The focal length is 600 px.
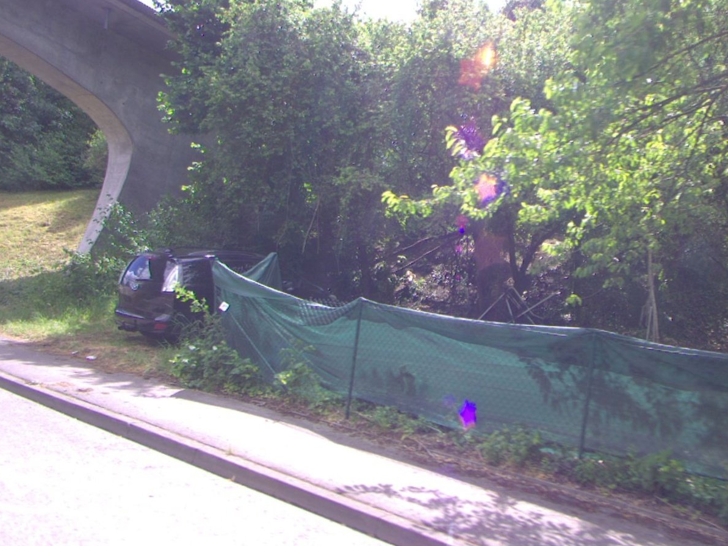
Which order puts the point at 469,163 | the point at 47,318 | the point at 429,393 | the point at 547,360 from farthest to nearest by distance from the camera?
the point at 47,318 → the point at 429,393 → the point at 469,163 → the point at 547,360

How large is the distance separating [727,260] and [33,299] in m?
17.7

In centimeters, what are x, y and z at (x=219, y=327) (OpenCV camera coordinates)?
(-184, 70, 822)

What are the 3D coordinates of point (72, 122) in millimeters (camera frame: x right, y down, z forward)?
(-13116, -6530, 30431)

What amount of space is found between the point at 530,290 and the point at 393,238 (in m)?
5.57

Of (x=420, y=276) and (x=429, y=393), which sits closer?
(x=429, y=393)

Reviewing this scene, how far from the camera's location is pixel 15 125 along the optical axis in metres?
29.5

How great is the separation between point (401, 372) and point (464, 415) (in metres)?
0.86

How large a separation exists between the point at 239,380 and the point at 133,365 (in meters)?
2.27

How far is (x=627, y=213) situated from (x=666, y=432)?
3067mm

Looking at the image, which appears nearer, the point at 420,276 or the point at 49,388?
the point at 49,388

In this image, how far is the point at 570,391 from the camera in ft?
17.3

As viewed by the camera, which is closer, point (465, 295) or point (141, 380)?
point (141, 380)

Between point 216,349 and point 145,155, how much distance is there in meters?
12.3

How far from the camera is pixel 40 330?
38.5ft

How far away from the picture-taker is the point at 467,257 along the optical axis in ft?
60.2

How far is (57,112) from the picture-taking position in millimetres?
30427

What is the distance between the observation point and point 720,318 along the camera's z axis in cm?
1511

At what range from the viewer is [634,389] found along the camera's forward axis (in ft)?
16.2

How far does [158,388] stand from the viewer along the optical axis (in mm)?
7946

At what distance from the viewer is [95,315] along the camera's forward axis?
43.5 feet

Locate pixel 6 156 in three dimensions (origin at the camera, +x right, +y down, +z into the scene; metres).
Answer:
(-15.40, -4.81, 29.38)

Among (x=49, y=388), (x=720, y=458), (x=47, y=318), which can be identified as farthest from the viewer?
(x=47, y=318)
